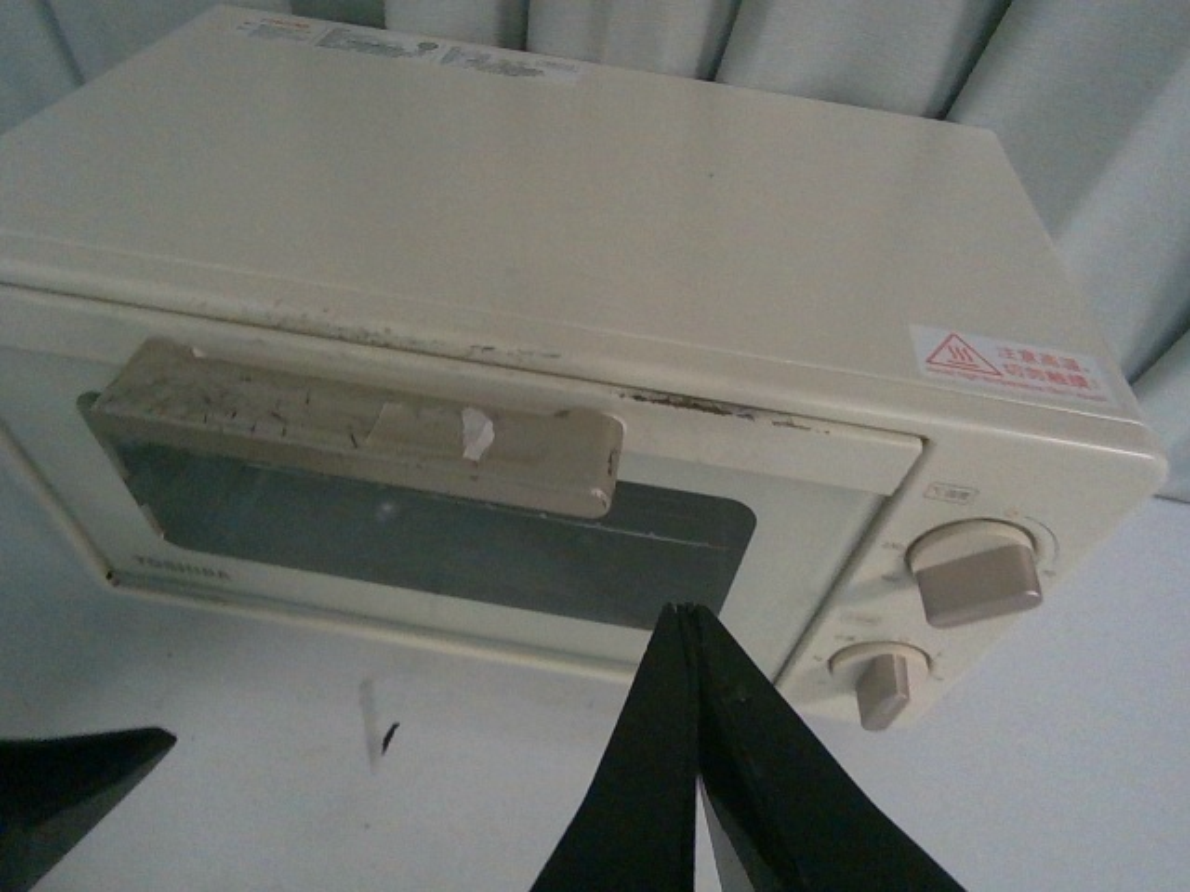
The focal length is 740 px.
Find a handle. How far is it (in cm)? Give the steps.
Position in the image: (356, 437)
Endpoints: (103, 390), (618, 466)
Apparent size = sqrt((618 - 103)^2 + (466 - 390)^2) = 521 px
Real size ≈ 13.5 cm
Depth = focal length * real size / apparent size = 740 * 13.5 / 521 = 19.2 cm
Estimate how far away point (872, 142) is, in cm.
30.1
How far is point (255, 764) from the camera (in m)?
0.310
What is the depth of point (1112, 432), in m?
0.192
